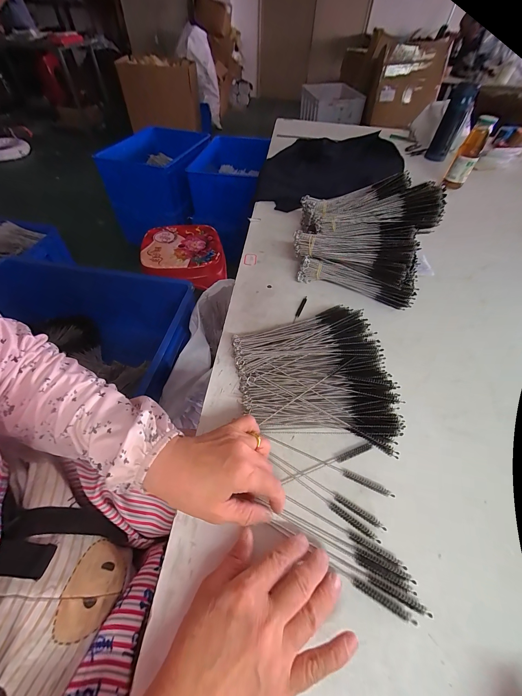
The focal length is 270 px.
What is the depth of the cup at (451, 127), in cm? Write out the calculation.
Opposite edges: (470, 83), (435, 162)
Actual span ≈ 27.6 cm
Span in the image = √((470 - 435)² + (162 - 83)²) = 86 px
Distance = focal length · actual span / span in the image = 270 · 27.6 / 86 = 86.7 cm
